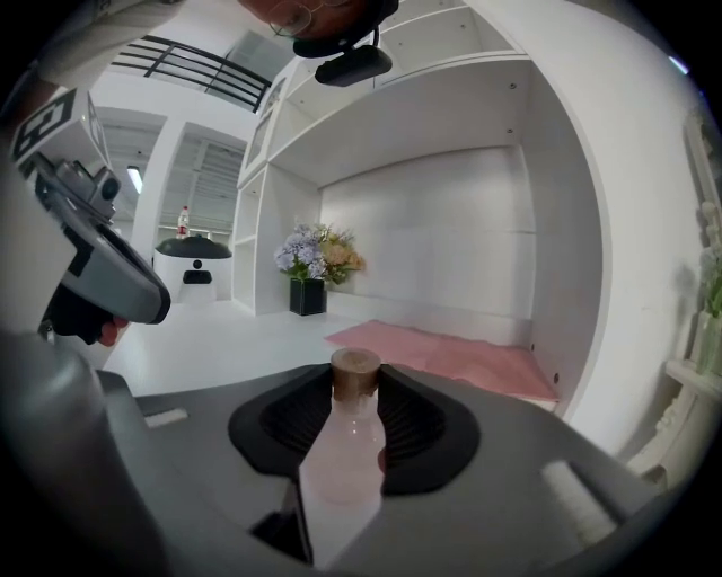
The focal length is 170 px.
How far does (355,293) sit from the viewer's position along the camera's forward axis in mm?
553

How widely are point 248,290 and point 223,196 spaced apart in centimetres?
294.7

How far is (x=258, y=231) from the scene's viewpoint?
0.461 m

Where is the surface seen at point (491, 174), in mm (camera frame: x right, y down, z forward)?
(326, -277, 318)

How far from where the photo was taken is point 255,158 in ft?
1.542

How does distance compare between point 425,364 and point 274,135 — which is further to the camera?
point 274,135

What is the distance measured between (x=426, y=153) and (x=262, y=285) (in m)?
0.625

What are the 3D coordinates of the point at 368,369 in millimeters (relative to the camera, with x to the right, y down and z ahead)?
(5, 51, 96)

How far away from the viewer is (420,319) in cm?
42.0

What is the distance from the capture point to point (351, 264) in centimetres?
50.5

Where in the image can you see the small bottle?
(348, 452)

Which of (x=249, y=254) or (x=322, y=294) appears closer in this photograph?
(x=322, y=294)

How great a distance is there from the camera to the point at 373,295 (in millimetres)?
515

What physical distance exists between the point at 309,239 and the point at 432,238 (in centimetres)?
32.8

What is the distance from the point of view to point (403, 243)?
1.518 ft

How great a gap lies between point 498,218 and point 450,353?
32.9 centimetres

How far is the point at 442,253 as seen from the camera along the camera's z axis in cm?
40.2
